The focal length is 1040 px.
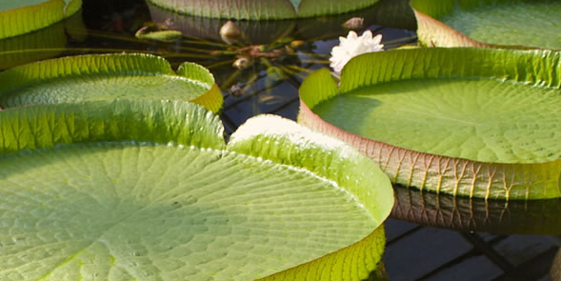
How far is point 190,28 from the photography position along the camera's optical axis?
157 inches

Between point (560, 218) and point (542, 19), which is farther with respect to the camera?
point (542, 19)

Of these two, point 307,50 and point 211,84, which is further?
point 307,50

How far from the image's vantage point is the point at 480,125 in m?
2.77

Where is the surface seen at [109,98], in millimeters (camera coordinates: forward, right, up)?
(2852, -473, 116)

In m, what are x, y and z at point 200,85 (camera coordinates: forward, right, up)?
(2.97, -0.23, 0.16)

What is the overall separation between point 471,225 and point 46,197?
0.97 meters

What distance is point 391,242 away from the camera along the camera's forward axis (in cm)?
236

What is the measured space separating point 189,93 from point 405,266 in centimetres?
93

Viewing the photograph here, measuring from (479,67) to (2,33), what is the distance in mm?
1719

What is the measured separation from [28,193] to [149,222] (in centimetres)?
31

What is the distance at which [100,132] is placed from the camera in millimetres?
2550

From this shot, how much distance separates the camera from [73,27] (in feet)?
13.1

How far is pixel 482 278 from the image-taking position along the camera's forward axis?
86.3 inches

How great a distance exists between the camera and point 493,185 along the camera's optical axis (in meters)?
2.48

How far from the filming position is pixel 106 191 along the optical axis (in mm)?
2278

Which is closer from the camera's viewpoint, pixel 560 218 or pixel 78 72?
pixel 560 218

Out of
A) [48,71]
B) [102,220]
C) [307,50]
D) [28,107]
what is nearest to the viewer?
[102,220]

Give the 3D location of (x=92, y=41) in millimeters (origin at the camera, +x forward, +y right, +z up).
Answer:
(3787, -688, 363)

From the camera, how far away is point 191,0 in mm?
4078

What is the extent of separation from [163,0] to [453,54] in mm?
1462

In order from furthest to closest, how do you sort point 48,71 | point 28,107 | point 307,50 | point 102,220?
1. point 307,50
2. point 48,71
3. point 28,107
4. point 102,220

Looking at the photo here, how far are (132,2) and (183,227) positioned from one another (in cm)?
241
